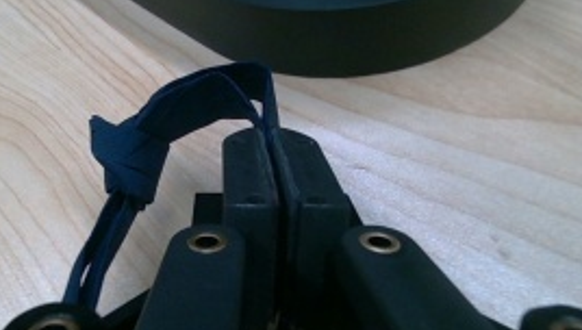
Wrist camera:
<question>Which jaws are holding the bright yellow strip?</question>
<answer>The strip is dark blue, not yellow; the gripper's black jaws hold it.</answer>
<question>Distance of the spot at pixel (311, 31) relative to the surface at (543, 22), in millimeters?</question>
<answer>around 80mm</answer>
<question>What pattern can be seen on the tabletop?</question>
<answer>The tabletop has a light wood grain pattern with streaky lines.</answer>
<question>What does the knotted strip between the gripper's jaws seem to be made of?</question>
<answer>It seems to be made of folded fabric.</answer>
